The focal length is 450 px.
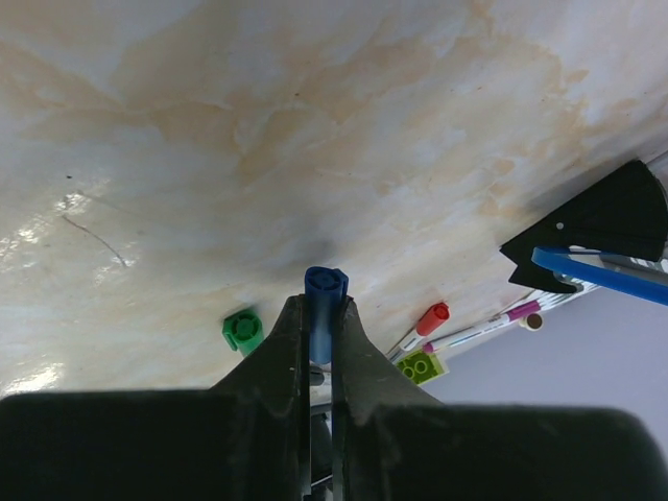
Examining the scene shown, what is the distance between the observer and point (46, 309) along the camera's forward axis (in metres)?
0.11

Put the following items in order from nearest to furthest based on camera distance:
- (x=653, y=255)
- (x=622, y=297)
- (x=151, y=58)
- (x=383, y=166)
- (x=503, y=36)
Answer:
1. (x=151, y=58)
2. (x=503, y=36)
3. (x=383, y=166)
4. (x=653, y=255)
5. (x=622, y=297)

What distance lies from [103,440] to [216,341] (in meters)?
0.15

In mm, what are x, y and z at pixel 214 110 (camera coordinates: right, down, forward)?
(-20, -23, 73)

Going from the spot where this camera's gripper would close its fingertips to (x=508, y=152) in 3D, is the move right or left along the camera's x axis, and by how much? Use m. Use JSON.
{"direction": "right", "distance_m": 0.056}

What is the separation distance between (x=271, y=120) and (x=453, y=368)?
0.81 m

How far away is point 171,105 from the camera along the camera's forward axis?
0.07 metres

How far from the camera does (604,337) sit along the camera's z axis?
0.74 meters

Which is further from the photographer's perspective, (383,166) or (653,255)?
(653,255)

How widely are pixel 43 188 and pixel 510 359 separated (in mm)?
824

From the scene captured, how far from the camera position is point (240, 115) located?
0.252ft

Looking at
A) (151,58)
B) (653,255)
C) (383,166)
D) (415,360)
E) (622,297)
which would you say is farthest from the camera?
(622,297)

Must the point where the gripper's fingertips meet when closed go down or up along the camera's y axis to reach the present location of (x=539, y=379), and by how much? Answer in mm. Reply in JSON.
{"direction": "down", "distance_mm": 198}

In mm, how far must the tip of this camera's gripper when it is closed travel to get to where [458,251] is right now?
86

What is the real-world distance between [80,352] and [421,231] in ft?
0.39

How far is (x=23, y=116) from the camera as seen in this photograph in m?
0.06

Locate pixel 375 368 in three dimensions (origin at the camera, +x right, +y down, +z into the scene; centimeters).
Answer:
(0.8, 2.3, 8.7)

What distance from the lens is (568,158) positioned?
158 millimetres

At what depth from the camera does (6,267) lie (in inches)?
3.41

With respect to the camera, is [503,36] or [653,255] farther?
[653,255]

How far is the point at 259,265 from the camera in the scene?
0.13 metres

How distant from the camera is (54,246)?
87mm

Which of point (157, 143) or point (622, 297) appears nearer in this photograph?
point (157, 143)

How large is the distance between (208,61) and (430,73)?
44 mm

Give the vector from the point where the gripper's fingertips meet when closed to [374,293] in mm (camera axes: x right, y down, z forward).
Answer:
(23, 1, 63)

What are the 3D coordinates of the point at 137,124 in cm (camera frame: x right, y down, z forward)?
(-3.1, -2.0, 7.0)

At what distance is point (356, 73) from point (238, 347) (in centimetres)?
11.7
